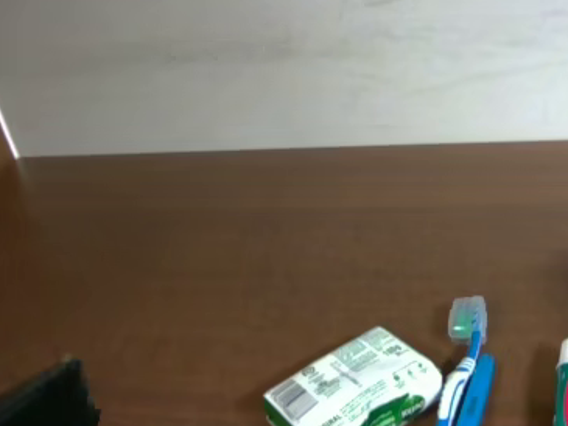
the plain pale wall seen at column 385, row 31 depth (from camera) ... 553 millimeters
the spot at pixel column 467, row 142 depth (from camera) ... 594 millimeters
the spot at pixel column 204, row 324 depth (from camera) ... 381 millimeters
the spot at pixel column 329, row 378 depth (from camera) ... 273 millimeters
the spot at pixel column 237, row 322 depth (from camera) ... 377 millimeters
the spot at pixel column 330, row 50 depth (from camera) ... 579 millimeters
